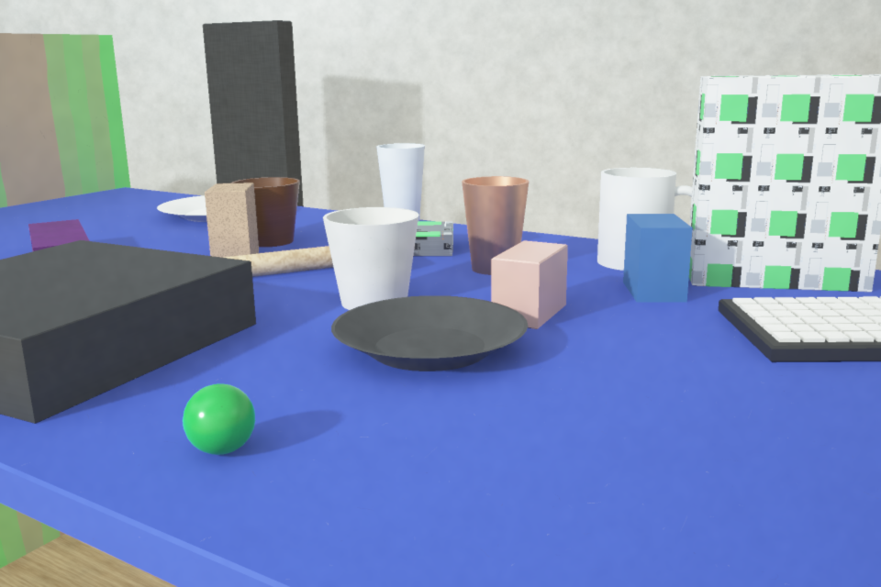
From the box at (786, 182), how far is the block at (531, 280)? I need it in inches. 11.6
Camera-to-block at (531, 280) range? I need it in inches. 27.8
Quick sanity check: the box at (786, 182) more than 60 inches out from the camera? no
How far is pixel (688, 182) away from the plate at (429, 331)? I need it in inches. 109.2
how far apart pixel (40, 45) and pixel (68, 192)
I need it in inches. 9.9
Tell me the distance from the camera to the plate at (429, 331). I need it in inches. 27.7
Camera-wise, pixel (377, 296) or pixel (68, 192), which is closer? pixel (377, 296)
